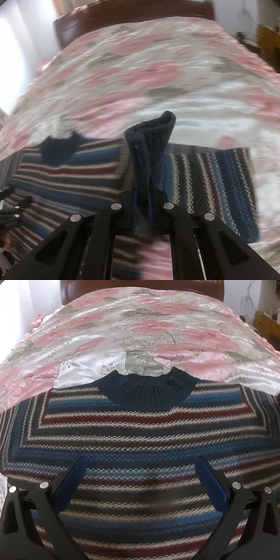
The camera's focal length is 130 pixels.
The spot at x=199, y=135 lies at roughly 22.5 cm from the camera.
Looking through the camera, the spot at x=174, y=51 is about 46.7 cm away.
The straight-line distance between the spot at x=174, y=51 and the spot at x=200, y=170 is 51.8 cm.
The spot at x=200, y=170 is at a depth of 18.2 cm.
The depth of the spot at x=215, y=133 is 21.6 cm.
